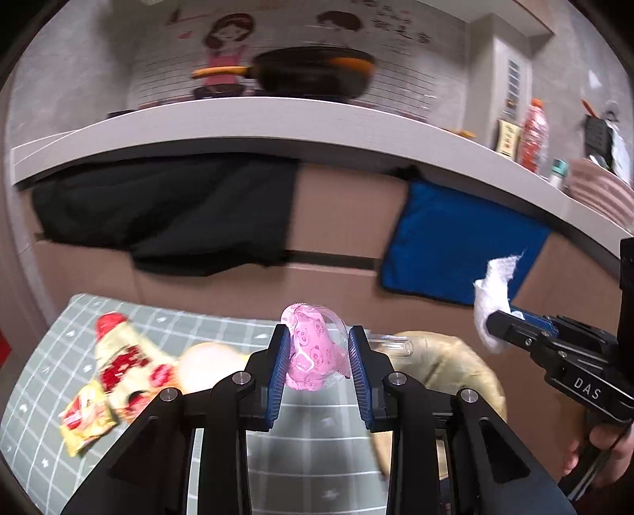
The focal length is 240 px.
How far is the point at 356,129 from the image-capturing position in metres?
0.252

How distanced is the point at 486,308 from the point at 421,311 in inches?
11.54

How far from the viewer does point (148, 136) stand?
235mm

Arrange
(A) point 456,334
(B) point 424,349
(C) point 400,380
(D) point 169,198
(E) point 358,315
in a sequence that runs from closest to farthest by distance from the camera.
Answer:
(C) point 400,380 → (D) point 169,198 → (B) point 424,349 → (E) point 358,315 → (A) point 456,334

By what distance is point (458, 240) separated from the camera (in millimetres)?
345

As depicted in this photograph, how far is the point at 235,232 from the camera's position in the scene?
11.76 inches

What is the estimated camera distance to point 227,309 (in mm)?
407

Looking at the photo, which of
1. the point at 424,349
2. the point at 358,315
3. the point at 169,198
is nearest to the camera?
the point at 169,198

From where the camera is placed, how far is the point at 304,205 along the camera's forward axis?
32.4 cm

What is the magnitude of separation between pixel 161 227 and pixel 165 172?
0.288 ft

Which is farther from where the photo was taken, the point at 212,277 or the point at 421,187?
the point at 212,277

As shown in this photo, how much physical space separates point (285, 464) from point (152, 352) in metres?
0.225

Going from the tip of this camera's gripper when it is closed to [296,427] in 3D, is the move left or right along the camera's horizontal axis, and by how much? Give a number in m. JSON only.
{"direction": "left", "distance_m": 0.026}

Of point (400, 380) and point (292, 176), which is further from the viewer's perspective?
point (292, 176)

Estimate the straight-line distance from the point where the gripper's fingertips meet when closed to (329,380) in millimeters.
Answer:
30

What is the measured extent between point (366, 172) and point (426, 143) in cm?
9.2

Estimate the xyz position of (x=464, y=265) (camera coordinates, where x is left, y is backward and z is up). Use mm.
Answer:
(-255, -369, 4)

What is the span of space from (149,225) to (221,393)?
34.8 centimetres

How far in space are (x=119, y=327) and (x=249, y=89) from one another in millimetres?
819

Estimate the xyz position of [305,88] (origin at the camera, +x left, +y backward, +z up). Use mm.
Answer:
(26, -427, 389)

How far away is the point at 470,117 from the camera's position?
2.113ft

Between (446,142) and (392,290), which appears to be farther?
(392,290)

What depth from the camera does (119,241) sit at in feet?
1.043

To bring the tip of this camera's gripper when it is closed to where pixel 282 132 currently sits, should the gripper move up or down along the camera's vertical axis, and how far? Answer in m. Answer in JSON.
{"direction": "up", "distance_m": 0.193}

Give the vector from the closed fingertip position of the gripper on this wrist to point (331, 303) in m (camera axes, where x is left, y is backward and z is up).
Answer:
(-0.025, -0.277, -0.025)

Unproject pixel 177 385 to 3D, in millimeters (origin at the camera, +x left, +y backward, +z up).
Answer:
(174, -242, -147)

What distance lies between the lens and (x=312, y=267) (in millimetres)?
378
